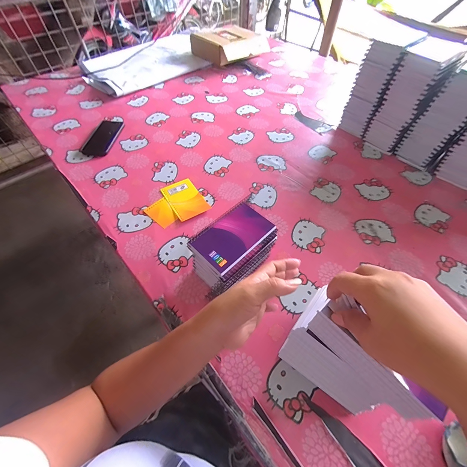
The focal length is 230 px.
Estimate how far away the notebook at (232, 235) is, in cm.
39.9
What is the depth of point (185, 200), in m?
0.584
